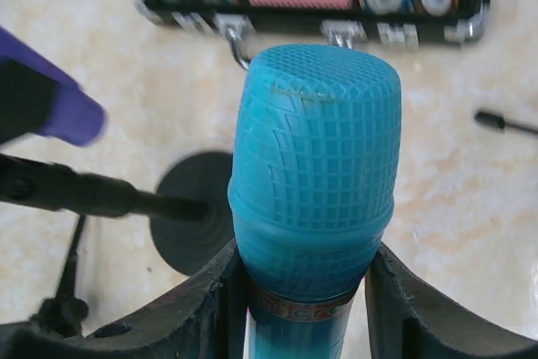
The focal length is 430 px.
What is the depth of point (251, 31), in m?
0.355
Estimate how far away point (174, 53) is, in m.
0.405
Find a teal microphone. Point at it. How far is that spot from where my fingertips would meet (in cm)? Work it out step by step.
Where the fingertips would meet: pixel (309, 246), depth ~ 14.9 cm
Teal microphone: pixel (319, 121), depth ~ 8.8 cm
Forward = object depth - fingertip depth = 8.8 - 14.9 = -6.1 cm
Right of the fingertips ~ 0.4 cm
Down from the fingertips ~ -3.4 cm
Total distance = sqrt(forward**2 + right**2 + down**2) = sqrt((-6.1)**2 + 0.4**2 + (-3.4)**2) = 7.0 cm
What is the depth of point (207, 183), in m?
0.354
